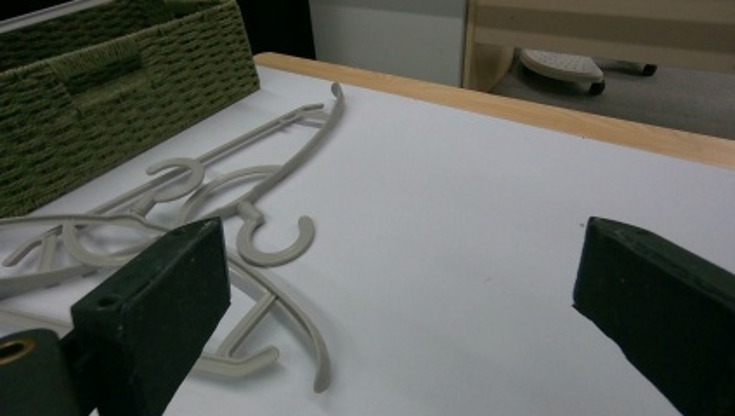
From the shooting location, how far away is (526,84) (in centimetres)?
176.9

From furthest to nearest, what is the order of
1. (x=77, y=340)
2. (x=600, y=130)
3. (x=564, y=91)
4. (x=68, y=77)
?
1. (x=564, y=91)
2. (x=600, y=130)
3. (x=68, y=77)
4. (x=77, y=340)

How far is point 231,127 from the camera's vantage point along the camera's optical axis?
0.469m

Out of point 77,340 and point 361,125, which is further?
point 361,125

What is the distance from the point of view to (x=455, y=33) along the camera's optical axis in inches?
55.21

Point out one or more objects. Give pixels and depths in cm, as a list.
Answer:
- loose hook (276, 259): 29.3 cm
- basket wall (104, 96): 39.6 cm

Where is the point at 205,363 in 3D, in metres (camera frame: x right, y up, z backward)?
(-0.100, -0.096, -0.232)

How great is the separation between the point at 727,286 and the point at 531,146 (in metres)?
0.345

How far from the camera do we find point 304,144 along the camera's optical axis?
1.384 feet

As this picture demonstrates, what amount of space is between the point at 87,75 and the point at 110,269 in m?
0.217

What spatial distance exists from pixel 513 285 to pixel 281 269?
0.555 feet

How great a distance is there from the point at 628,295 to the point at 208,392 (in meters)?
0.226

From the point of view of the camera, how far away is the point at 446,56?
146.9 cm

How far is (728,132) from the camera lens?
1333 mm

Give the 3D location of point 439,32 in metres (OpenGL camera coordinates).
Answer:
(0.276, 0.667, -1.427)

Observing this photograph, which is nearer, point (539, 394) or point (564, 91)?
point (539, 394)

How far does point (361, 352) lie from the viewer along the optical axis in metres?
0.233

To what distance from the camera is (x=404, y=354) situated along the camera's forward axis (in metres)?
0.230
